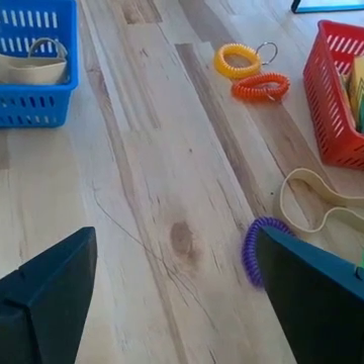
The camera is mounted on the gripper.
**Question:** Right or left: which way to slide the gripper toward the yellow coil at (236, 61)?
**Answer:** Right.

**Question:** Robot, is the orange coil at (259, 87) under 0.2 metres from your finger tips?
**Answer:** No.

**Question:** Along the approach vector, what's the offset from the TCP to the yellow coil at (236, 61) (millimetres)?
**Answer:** ~295 millimetres.

